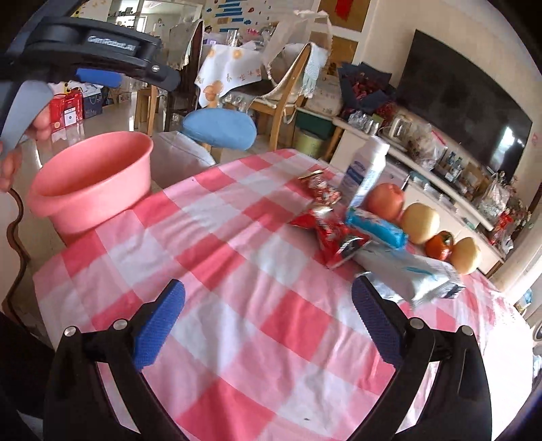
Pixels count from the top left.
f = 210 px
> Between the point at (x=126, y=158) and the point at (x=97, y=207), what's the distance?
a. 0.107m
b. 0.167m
b
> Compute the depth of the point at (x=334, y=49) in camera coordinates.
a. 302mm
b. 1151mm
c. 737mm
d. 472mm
b
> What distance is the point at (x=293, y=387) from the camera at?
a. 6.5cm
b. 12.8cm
b
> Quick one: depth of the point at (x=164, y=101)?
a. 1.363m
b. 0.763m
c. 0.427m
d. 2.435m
a
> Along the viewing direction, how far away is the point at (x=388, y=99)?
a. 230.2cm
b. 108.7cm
b
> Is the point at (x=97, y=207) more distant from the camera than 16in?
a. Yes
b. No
b
